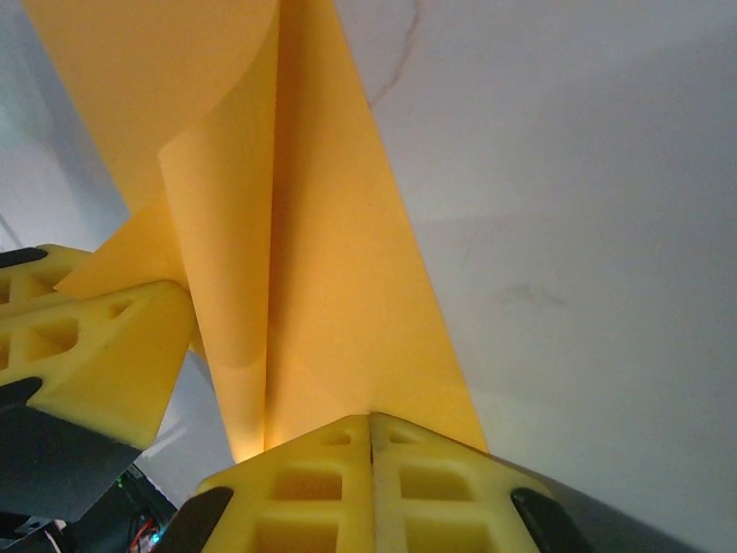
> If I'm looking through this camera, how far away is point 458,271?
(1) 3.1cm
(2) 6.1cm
2
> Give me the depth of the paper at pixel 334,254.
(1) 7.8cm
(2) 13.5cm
1
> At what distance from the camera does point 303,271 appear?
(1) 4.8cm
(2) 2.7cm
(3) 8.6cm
3
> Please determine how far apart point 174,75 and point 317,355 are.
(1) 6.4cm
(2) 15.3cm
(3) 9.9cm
1
